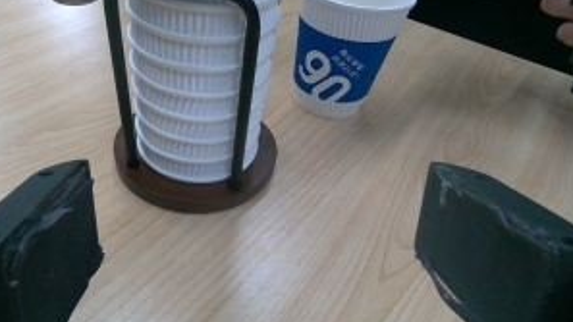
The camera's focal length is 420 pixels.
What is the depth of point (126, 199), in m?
0.255
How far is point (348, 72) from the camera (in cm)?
29.8
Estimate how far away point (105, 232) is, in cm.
23.5
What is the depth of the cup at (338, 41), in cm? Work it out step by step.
Real span ≈ 6.4 cm
Opposite edges: (298, 38), (390, 46)
Span in pixels = √((390 − 298)² + (46 − 38)²) = 92 px
Depth = focal length × real span ÷ span in pixels = 420 × 6.4 ÷ 92 = 29.2 cm
